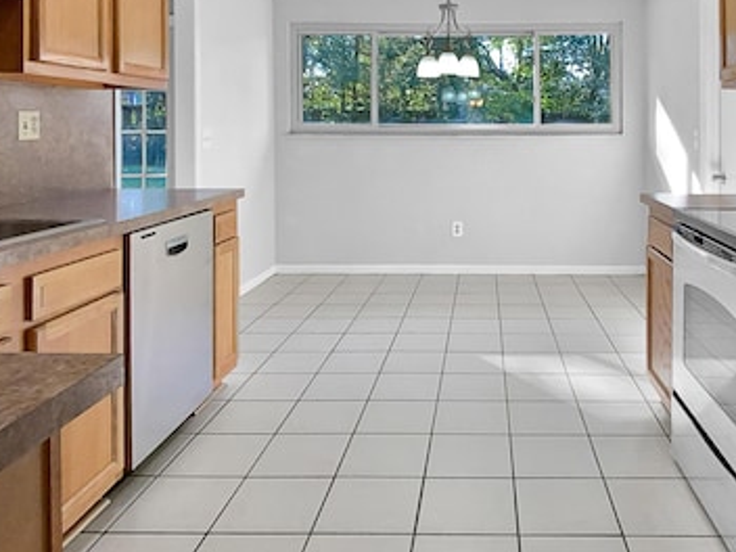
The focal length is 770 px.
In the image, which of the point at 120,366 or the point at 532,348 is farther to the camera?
the point at 532,348

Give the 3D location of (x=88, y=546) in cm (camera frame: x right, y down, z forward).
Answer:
(-75, 72, 228)

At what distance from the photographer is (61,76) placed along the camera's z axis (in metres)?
2.72

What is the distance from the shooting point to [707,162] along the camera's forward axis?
4485 millimetres

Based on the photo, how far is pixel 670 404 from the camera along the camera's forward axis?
2.76m

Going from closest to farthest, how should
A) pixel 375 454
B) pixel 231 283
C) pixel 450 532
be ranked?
pixel 450 532, pixel 375 454, pixel 231 283

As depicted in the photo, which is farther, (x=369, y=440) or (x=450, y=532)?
(x=369, y=440)

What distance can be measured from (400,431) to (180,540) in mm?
970

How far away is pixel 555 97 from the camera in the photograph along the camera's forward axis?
20.1 ft

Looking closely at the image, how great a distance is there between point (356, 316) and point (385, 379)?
1.32 m

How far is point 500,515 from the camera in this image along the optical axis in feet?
7.66

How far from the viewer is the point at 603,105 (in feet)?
20.0

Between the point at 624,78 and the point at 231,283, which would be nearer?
the point at 231,283

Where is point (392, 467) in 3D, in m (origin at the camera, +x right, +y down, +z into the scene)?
(0.09, 0.63, 2.69)

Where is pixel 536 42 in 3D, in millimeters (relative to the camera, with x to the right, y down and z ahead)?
(1377, -1902, 6048)

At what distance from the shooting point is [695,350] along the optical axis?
7.63 feet

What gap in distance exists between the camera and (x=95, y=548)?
2.27 meters

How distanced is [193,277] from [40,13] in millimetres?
1039

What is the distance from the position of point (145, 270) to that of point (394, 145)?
3.96m

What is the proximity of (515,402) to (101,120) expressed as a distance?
2254 mm

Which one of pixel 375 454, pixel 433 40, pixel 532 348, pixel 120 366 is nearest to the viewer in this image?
pixel 120 366

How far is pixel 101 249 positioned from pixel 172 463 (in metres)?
0.85

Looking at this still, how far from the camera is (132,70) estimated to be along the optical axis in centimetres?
315
